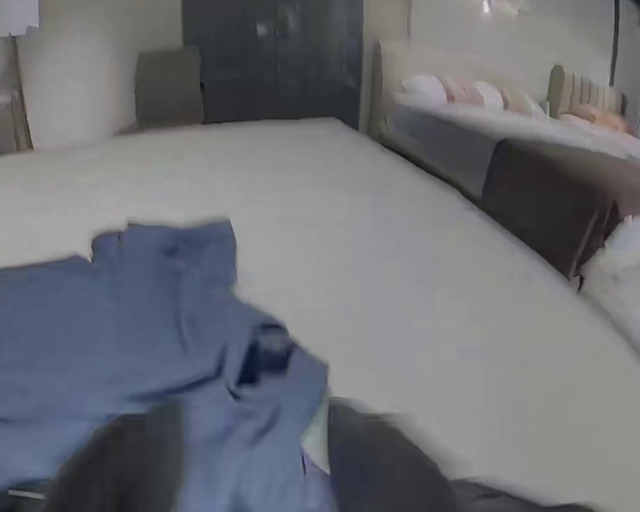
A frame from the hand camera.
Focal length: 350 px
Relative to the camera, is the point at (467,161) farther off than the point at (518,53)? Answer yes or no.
No
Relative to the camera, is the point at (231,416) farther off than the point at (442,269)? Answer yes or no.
No
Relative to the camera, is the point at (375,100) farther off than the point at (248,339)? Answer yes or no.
Yes
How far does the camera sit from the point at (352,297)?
14.8 in
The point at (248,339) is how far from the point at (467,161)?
73.1 in
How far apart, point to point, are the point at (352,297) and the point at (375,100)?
109.6 in
